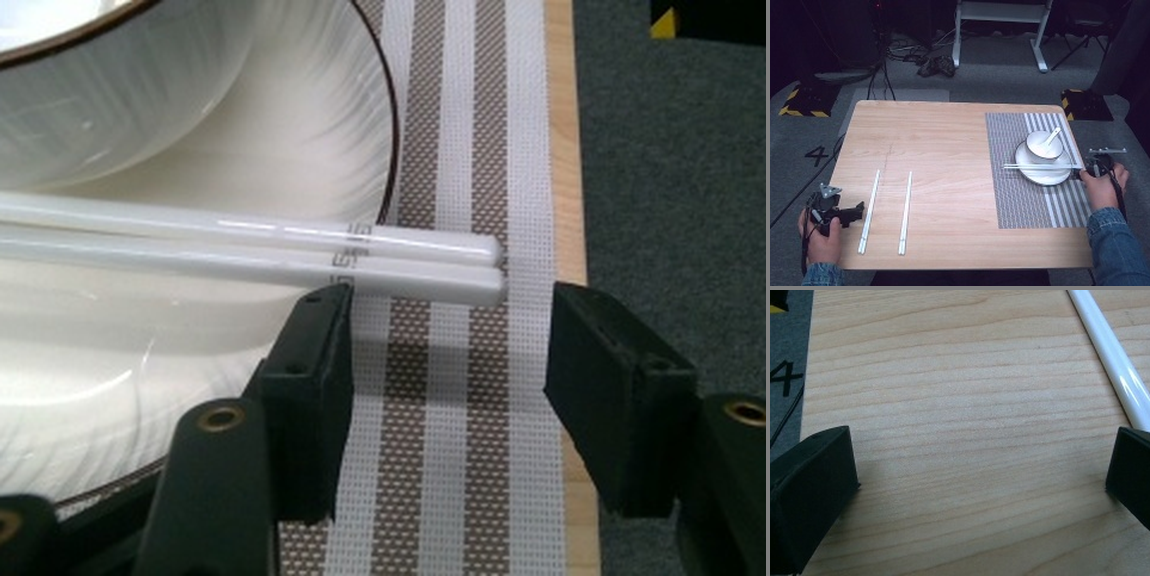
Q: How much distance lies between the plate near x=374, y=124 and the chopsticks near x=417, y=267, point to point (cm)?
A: 4.9 cm
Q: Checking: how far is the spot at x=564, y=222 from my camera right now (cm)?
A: 16.3 cm
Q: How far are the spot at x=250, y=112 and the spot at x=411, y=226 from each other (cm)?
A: 6.1 cm
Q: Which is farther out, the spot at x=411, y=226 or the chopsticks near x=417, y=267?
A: the spot at x=411, y=226
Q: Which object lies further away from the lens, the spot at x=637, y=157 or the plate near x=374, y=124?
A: the spot at x=637, y=157
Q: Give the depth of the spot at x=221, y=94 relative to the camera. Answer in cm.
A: 12.8 cm
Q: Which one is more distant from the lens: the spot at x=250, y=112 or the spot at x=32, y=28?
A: the spot at x=250, y=112
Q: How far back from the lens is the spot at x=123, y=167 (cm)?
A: 12.3 cm
